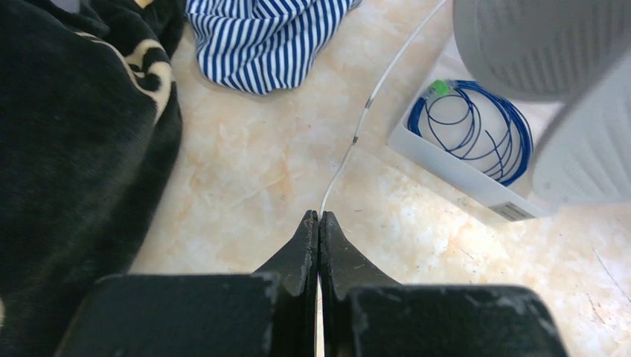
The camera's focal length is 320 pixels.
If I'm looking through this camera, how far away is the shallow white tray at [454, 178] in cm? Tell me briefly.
Maybe 34.1 cm.
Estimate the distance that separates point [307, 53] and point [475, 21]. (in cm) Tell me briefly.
Best guess: 26.3 cm.
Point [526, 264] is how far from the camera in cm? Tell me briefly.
About 34.3 cm from the camera.
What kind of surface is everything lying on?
A beige, marble-like surface
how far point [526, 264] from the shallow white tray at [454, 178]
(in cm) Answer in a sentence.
I'd say 12.2 cm.
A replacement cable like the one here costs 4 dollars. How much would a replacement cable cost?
4 dollars
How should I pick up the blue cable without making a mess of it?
Gently, keeping the loops together
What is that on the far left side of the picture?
It is a dark, soft-looking piece of fabric with some cream stripes.
